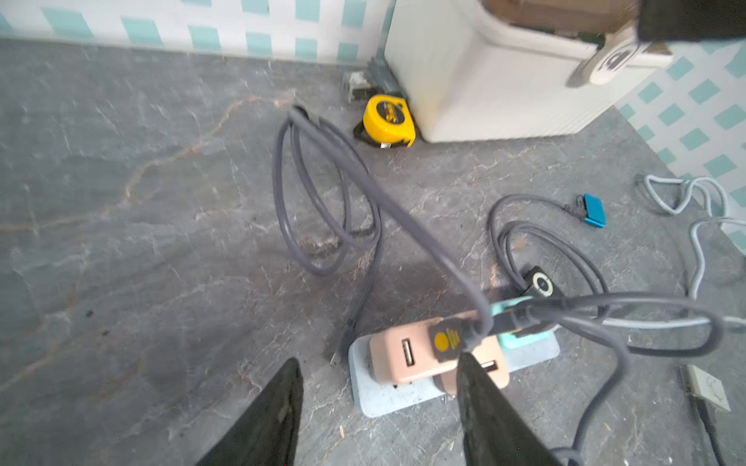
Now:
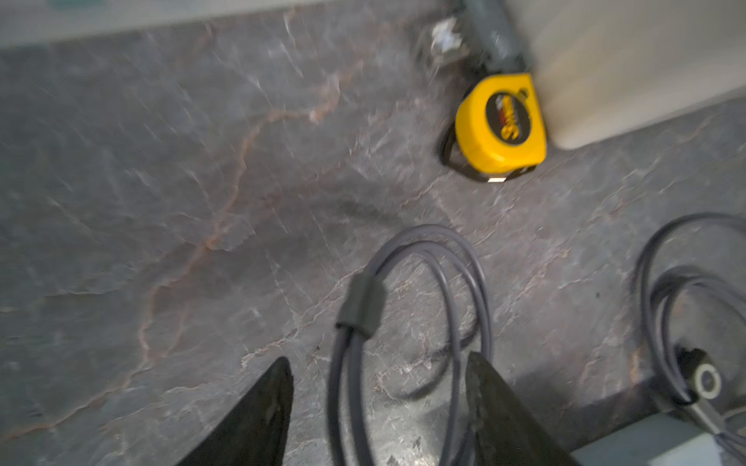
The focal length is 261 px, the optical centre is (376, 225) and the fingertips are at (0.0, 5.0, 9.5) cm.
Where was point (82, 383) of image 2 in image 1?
[72, 207]
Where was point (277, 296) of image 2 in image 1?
[232, 184]
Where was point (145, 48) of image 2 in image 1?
[184, 58]
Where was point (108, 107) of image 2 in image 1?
[151, 76]
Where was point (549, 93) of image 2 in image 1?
[417, 110]
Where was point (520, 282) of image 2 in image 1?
[405, 208]
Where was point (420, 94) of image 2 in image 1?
[344, 105]
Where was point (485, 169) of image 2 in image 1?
[379, 138]
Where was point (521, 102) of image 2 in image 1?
[398, 108]
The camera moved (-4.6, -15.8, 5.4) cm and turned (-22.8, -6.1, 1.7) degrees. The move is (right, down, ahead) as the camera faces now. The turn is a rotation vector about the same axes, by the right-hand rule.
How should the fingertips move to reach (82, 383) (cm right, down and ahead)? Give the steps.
Same point in image 1: (72, 207)
Lens distortion: small
Without the rotation = (72, 207) rotated by (22.8, 6.1, -1.7) degrees = (103, 111)
Parallax in y = 111 - 383 = -272 px
Pixels from centre = 111 - 225 = -114 px
Depth = (focal length · move down - pixels from centre · move ahead) / parallax = (261 · (-15.8) - (-114) · 5.4) / (-272) = (-4123.8 - (-615.6)) / (-272) = -3508.2 / (-272) = 12.9 cm
Right of the camera ≈ -14.6 cm
Down from the camera ≈ 7.3 cm
Offset = (right, down, depth) - fingertips = (-14.6, 7.3, 12.9) - (0.0, 5.0, 9.5) = (-14.6, 2.3, 3.4) cm
Between the fingers? no
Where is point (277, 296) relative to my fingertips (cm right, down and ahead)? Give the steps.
Same point in image 1: (232, 184)
Lens distortion: small
Without the rotation = (232, 184) rotated by (22.8, 6.1, -1.7) degrees = (245, 74)
Parallax in y = 74 - 296 = -222 px
Pixels from centre = 74 - 225 = -151 px
Depth = (focal length · move down - pixels from centre · move ahead) / parallax = (261 · (-15.8) - (-151) · 5.4) / (-222) = (-4123.8 - (-815.4)) / (-222) = -3308.4 / (-222) = 14.9 cm
Right of the camera ≈ -5.7 cm
Down from the camera ≈ 3.8 cm
Offset = (right, down, depth) - fingertips = (-5.7, 3.8, 14.9) - (0.0, 5.0, 9.5) = (-5.7, -1.2, 5.4) cm
Between the fingers? no
